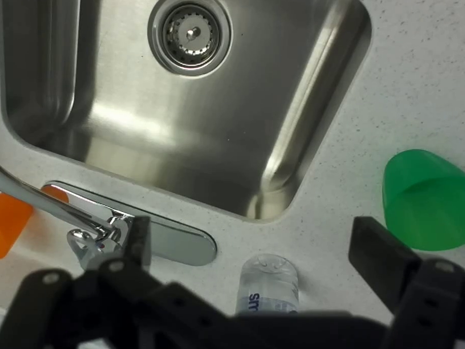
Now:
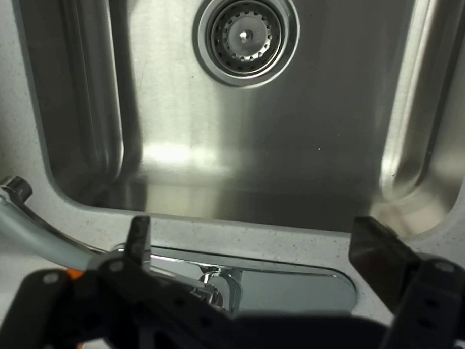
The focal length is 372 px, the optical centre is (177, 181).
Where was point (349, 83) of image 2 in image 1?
[260, 95]
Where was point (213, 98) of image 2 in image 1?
[155, 78]
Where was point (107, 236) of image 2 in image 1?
[43, 173]
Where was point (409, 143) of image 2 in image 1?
[289, 152]
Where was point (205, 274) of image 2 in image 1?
[113, 216]
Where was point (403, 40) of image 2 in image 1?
[302, 75]
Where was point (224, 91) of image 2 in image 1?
[164, 74]
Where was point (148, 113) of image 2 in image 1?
[100, 76]
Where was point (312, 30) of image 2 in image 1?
[242, 46]
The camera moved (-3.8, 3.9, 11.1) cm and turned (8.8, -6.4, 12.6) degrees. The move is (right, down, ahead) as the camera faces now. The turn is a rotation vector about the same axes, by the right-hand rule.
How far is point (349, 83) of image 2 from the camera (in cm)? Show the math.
Same point in image 1: (260, 95)
Lens distortion: small
Without the rotation = (260, 95) rotated by (-8.8, 6.4, -12.6) degrees = (287, 131)
Disparity in x = 287 - 349 = -62 px
Pixels from centre = 287 - 177 = 110 px
Depth = (focal length * move right - pixels from centre * move ahead) / disparity = (372 * (-3.8) - 110 * 11.1) / (-62) = (-1413.6 - 1221) / (-62) = -2634.6 / (-62) = 42.5 cm
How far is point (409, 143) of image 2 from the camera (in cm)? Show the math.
Same point in image 1: (289, 152)
Lens distortion: small
Without the rotation = (289, 152) rotated by (-8.8, 6.4, -12.6) degrees = (332, 180)
Disparity in x = 332 - 409 = -77 px
Pixels from centre = 332 - 177 = 155 px
Depth = (focal length * move right - pixels from centre * move ahead) / disparity = (372 * (-3.8) - 155 * 11.1) / (-77) = (-1413.6 - 1720.5) / (-77) = -3134.1 / (-77) = 40.7 cm
